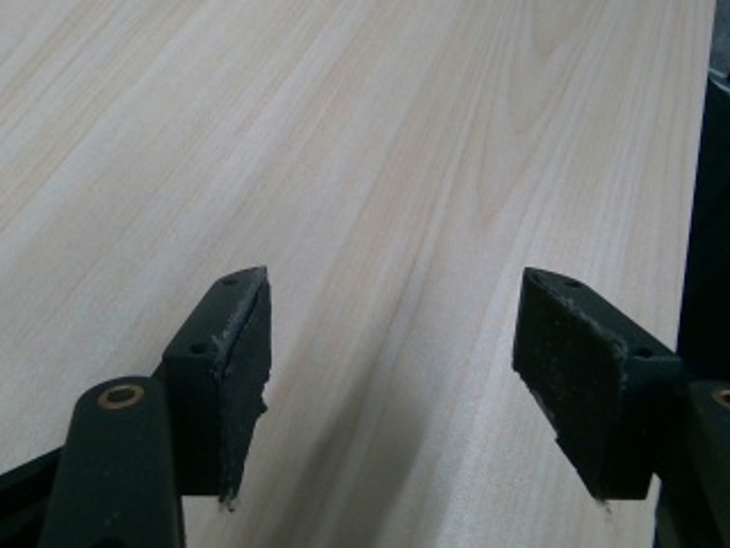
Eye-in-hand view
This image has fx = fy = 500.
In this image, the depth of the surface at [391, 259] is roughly 14.6 cm.
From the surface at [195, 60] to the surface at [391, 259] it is 9.2 cm.
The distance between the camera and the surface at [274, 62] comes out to 16.6 cm.
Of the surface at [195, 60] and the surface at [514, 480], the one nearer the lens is the surface at [514, 480].
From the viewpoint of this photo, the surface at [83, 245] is 13.0 cm away.
